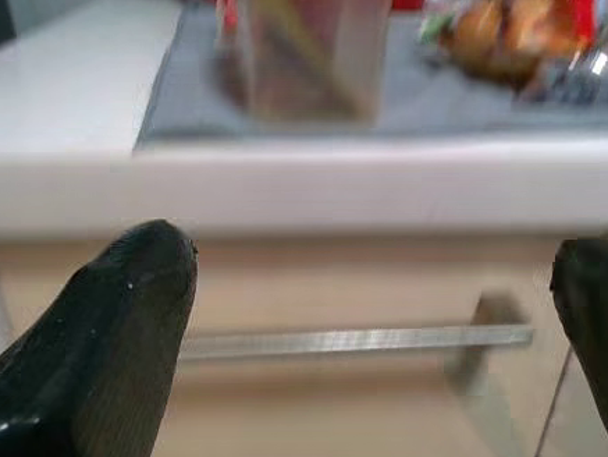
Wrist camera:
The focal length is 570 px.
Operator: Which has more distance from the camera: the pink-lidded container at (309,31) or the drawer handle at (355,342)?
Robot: drawer handle
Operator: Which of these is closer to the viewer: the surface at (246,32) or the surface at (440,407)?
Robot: surface at (246,32)
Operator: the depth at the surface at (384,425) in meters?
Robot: 0.338
